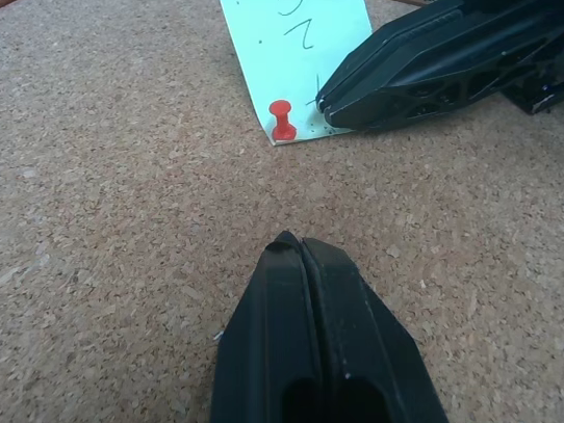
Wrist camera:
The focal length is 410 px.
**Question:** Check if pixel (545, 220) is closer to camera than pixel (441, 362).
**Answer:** no

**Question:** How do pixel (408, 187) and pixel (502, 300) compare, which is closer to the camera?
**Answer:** pixel (502, 300)

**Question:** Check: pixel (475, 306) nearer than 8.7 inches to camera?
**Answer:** yes

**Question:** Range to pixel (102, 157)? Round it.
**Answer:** 5 inches

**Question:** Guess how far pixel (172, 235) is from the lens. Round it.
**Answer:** 4 inches

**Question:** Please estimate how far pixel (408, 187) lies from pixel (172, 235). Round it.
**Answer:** 3 inches

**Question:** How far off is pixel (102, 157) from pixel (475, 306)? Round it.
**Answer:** 4 inches

